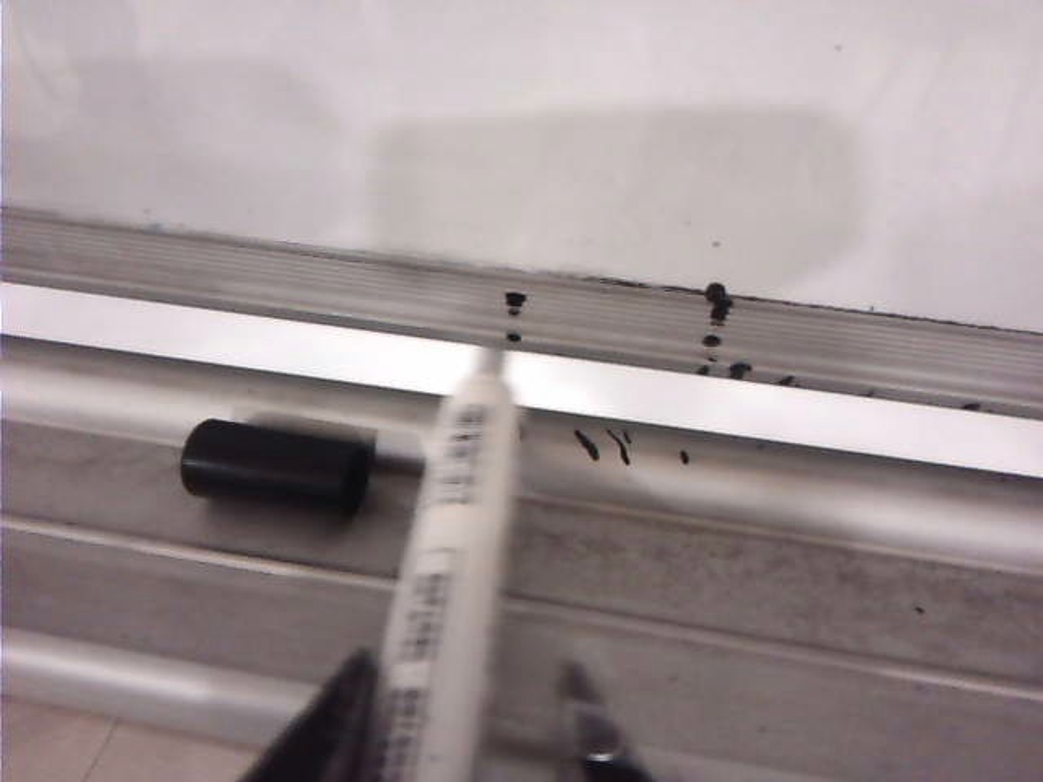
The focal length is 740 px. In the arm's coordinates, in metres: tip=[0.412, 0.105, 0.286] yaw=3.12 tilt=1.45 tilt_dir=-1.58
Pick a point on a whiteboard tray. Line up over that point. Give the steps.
Whiteboard tray: pixel (783, 538)
Where the gripper would land: (478, 750)
Gap right in the picture ≈ 0.055 m
Gap up in the picture ≈ 0.044 m
Picture right, in the arm's axes = (cos(yaw), sin(yaw)) = (cos(3.12), sin(3.12)) = (-1.000, 0.022)
Picture up, in the arm's axes = (-sin(yaw), cos(yaw)) = (-0.022, -1.000)
Move = gap right * picture right + gap up * picture up = 0.055 * (-1.000, 0.022) + 0.044 * (-0.022, -1.000) = (-0.056, -0.043) m
Goal = tip + move = (0.412, 0.105) + (-0.056, -0.043) = (0.356, 0.062) m
Distance to move = sqrt((-0.056)^2 + (-0.043)^2) = 0.071 m
Lined up already (within 0.02 m)? 0.071 >= 0.02, so no
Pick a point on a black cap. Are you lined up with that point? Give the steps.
Black cap: pixel (274, 468)
Where the gripper would land: (478, 750)
Gap right in the picture ≈ -0.043 m
Gap up in the picture ≈ 0.051 m
Picture right, in the arm's axes = (cos(yaw), sin(yaw)) = (cos(3.12), sin(3.12)) = (-1.000, 0.022)
Picture up, in the arm's axes = (-sin(yaw), cos(yaw)) = (-0.022, -1.000)
Move = gap right * picture right + gap up * picture up = -0.043 * (-1.000, 0.022) + 0.051 * (-0.022, -1.000) = (0.042, -0.052) m
Goal = tip + move = (0.412, 0.105) + (0.042, -0.052) = (0.454, 0.053) m
Distance to move = sqrt(0.042^2 + (-0.052)^2) = 0.067 m
Lined up (within 0.02 m)? 0.067 >= 0.02, so no
